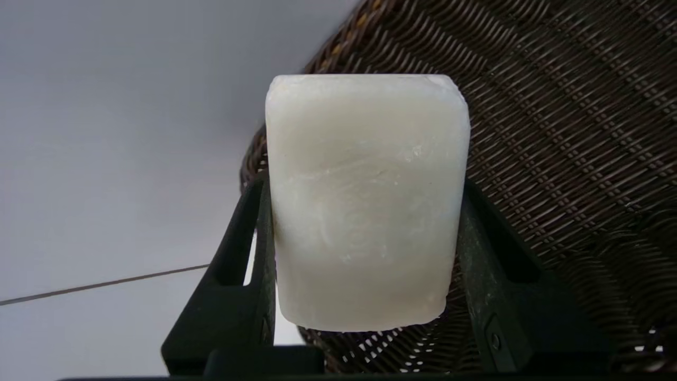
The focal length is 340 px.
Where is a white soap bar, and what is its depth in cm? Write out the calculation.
Pixel: (370, 131)
Opposite edges: (272, 203), (460, 201)
Size in pixels = sqrt((460 - 272)^2 + (203 - 201)^2) = 188 px
Real size ≈ 6.1 cm
Depth = focal length * real size / size in pixels = 340 * 6.1 / 188 = 11.0 cm
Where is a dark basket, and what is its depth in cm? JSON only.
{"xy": [560, 65], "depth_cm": 20.1}
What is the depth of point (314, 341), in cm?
19.9
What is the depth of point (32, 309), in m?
0.30
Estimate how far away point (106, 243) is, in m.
0.30
